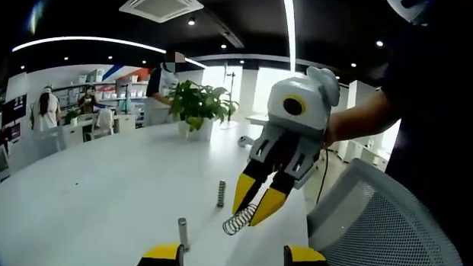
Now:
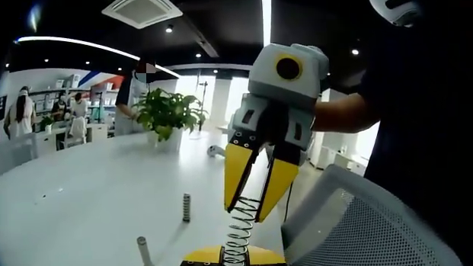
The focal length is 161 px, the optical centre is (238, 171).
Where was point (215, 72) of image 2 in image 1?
[242, 62]
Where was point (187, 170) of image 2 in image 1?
[218, 159]
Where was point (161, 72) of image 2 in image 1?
[188, 63]
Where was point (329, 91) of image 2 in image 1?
[356, 84]
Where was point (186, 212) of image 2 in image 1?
[221, 198]
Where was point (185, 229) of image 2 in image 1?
[218, 214]
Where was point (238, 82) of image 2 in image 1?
[265, 72]
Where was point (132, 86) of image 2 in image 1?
[163, 78]
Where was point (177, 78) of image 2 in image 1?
[203, 69]
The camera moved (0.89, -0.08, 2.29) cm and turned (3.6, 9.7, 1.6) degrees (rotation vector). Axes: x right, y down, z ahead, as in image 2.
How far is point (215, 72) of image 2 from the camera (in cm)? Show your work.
Match in image 1: (242, 62)
Lens distortion: too large to triangulate
Depth ≈ 467.9 cm
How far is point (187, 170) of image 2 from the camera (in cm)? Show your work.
Match in image 1: (218, 159)
Lens distortion: small
Corrected for the turn = (218, 159) rotated by (-3.6, -9.7, -1.6) degrees = (189, 170)
Shift in x = 189 − 187 = 2 px, too small to triangulate
Depth ≈ 56.1 cm
